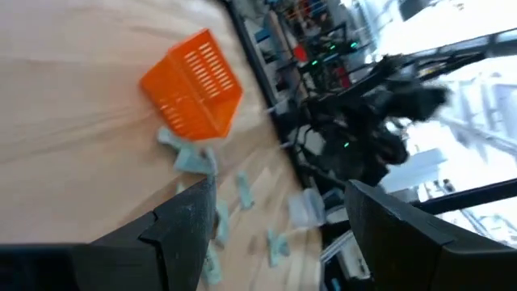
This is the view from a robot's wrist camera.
the basket at 207,80 width (real) (m): 0.10
the basket at 207,80 z distance from camera (m): 0.41
